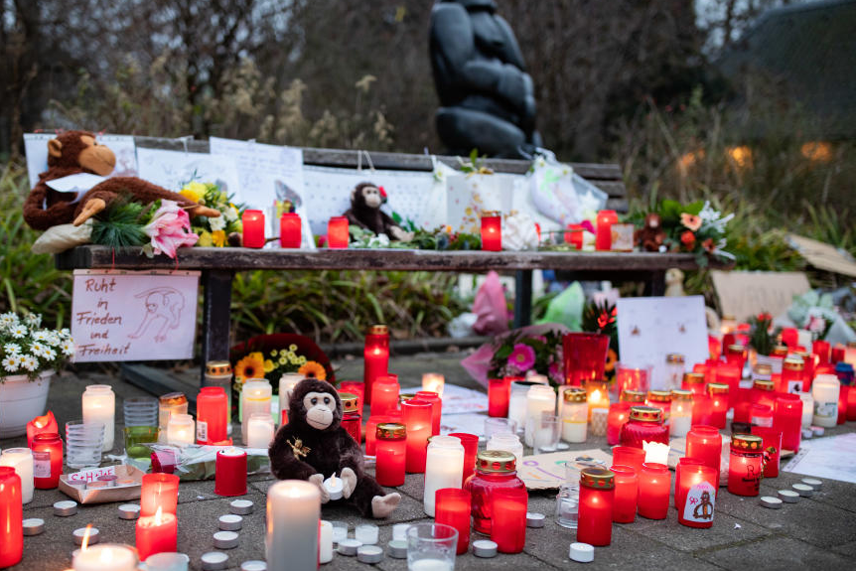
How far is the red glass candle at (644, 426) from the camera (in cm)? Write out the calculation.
Endpoints: (619, 433), (669, 433)
Real span: about 17.2 cm
Apparent span = 669 - 619 = 50 px
Focal length: about 760 px
Depth = focal length * real span / apparent span = 760 * 17.2 / 50 = 261.4 cm
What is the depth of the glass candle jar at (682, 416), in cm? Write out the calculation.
Endpoints: (683, 389), (679, 437)
Real span: about 20.5 cm
Apparent span = sqrt((683 - 679)^2 + (437 - 389)^2) = 48 px
Depth = focal length * real span / apparent span = 760 * 20.5 / 48 = 324.6 cm
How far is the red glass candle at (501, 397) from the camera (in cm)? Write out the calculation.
Endpoints: (500, 378), (496, 417)
Real span: about 17.8 cm
Apparent span = sqrt((500 - 496)^2 + (417 - 378)^2) = 39 px
Depth = focal length * real span / apparent span = 760 * 17.8 / 39 = 346.9 cm
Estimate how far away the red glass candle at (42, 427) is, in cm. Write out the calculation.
Endpoints: (26, 437), (56, 421)
Real span: about 11.3 cm
Apparent span = sqrt((56 - 26)^2 + (437 - 421)^2) = 34 px
Depth = focal length * real span / apparent span = 760 * 11.3 / 34 = 252.6 cm
